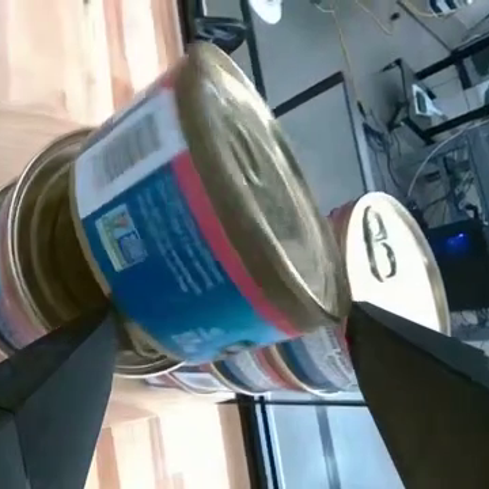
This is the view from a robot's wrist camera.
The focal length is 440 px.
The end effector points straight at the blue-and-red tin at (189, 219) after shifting one centimetre to the left and three centimetres up.
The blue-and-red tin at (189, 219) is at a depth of nine centimetres.
